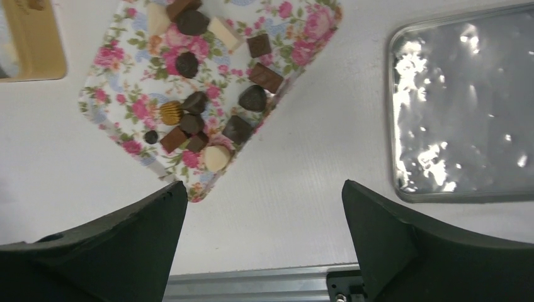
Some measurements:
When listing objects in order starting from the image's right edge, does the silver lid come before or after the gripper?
before
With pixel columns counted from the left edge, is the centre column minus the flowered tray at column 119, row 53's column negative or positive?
positive
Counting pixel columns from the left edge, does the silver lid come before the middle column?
no
